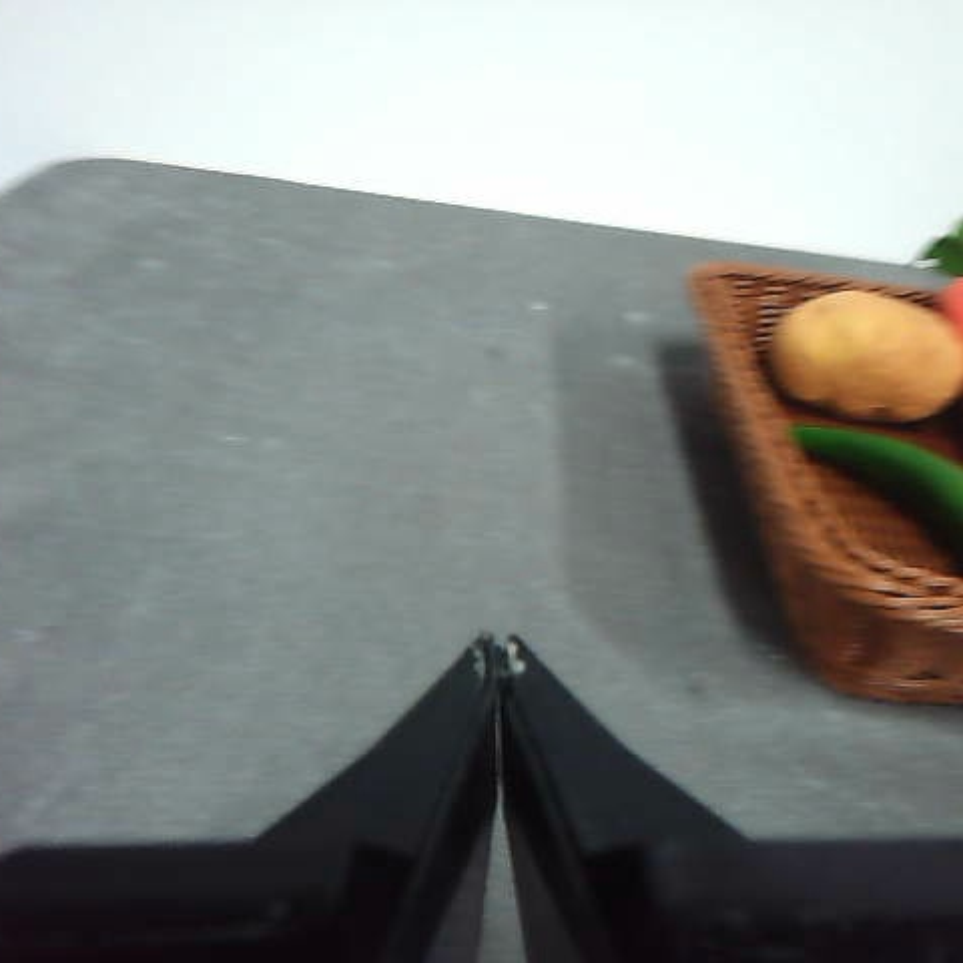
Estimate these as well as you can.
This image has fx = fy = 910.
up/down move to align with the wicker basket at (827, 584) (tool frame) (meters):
down: 0.052
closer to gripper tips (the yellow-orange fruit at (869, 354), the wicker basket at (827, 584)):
wicker basket
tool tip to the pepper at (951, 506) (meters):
0.292
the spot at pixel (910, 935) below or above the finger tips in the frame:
below
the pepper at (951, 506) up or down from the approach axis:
down
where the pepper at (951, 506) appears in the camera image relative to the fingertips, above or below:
above
